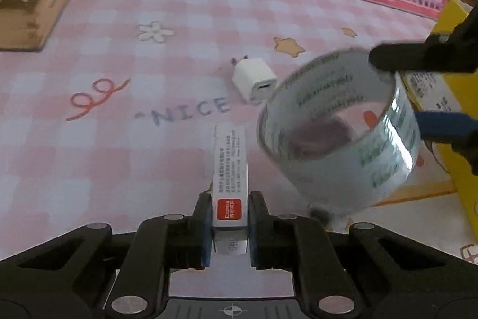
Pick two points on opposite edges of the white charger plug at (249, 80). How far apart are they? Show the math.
Actual size ≈ 3.4 cm
Edge pixels: (237, 90), (268, 65)
Size in pixels = √((268 − 237)² + (90 − 65)²) = 40 px
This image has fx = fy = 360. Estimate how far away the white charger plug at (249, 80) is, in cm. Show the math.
Depth = focal length × actual size / size in pixels = 360 × 3.4 / 40 = 30.6 cm
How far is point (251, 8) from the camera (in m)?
0.420
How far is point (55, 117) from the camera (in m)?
0.250
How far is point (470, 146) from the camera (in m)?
0.176
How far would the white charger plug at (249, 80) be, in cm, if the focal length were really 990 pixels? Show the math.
Depth = focal length × actual size / size in pixels = 990 × 3.4 / 40 = 84.2 cm
